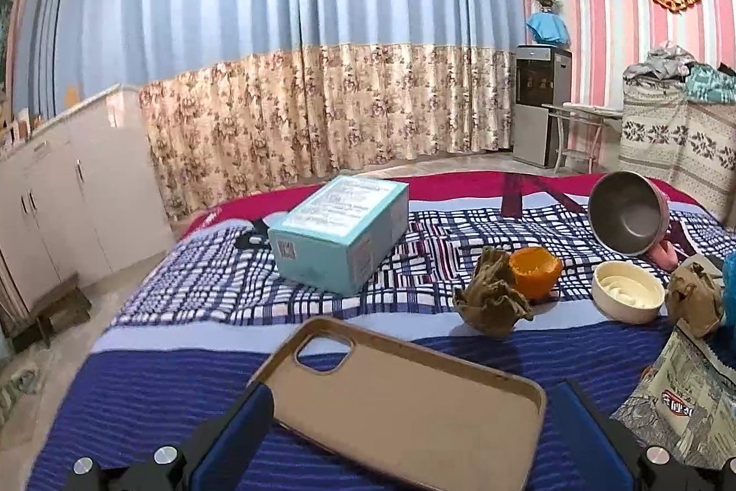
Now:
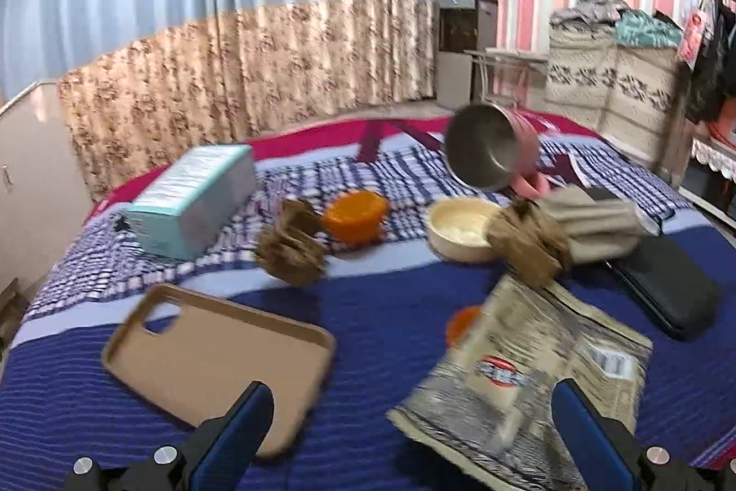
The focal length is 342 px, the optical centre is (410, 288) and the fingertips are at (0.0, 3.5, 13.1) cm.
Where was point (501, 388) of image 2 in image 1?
[677, 417]
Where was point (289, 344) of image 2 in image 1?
[494, 396]
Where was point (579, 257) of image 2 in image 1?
[723, 321]
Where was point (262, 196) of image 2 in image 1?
[417, 238]
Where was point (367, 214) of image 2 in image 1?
[547, 271]
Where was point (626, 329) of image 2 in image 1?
out of view
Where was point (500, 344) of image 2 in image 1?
[673, 383]
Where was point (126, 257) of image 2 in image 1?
[259, 279]
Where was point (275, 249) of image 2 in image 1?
[493, 298]
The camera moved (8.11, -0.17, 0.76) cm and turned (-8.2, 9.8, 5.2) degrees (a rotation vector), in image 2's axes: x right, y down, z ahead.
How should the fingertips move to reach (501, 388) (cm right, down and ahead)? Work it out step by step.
Match in image 1: (677, 417)
Lens distortion: too large to triangulate
Depth ≈ 13.0 cm
Right of the camera ≈ 3.7 cm
Down from the camera ≈ 4.0 cm
Offset = (right, down, depth) − fingertips = (3.7, 4.0, 13.0) − (0.0, 3.5, 13.1) = (3.7, 0.5, -0.1) cm
Between the fingers? maybe
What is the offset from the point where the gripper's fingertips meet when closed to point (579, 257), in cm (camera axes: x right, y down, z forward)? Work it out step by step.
Match in image 1: (723, 321)
Lens distortion: too large to triangulate
Depth ≈ 20.0 cm
Right of the camera ≈ 10.9 cm
Down from the camera ≈ -2.0 cm
Offset = (right, down, depth) − fingertips = (10.9, -2.0, 20.0) − (0.0, 3.5, 13.1) = (10.9, -5.5, 6.9) cm
Between the fingers? no
